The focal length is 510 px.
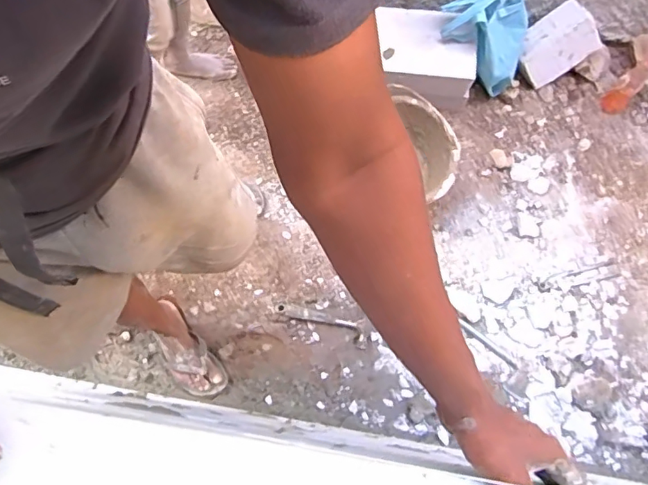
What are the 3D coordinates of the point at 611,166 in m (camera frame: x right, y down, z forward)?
(0.748, -0.200, 1.408)

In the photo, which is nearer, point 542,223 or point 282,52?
point 282,52

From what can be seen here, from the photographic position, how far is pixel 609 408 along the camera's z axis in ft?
4.051

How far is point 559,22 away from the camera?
4.485ft

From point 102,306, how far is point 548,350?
1.017 meters

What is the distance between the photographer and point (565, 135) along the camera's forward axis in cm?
144.8

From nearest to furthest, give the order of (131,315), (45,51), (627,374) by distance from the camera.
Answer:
(45,51) → (131,315) → (627,374)

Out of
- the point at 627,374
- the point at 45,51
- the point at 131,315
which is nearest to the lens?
the point at 45,51

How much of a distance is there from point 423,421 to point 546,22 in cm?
105.3

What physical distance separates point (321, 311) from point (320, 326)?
0.047m

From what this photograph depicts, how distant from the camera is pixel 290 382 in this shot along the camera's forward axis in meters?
1.235

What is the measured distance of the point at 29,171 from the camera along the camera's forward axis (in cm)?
38.8

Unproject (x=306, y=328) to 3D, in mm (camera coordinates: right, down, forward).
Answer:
(-45, 214, 1281)

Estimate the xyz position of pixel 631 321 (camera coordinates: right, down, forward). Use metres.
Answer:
(0.728, 0.187, 1.294)

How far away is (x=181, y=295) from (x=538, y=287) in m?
0.894

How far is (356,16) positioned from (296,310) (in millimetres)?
1057

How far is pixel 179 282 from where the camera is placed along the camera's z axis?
1.305m

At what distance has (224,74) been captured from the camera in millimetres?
1503

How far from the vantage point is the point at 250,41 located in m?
0.247

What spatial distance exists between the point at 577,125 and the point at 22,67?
150.1 cm

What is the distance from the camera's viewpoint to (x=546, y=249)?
134.3 centimetres

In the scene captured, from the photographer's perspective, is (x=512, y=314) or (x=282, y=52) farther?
(x=512, y=314)
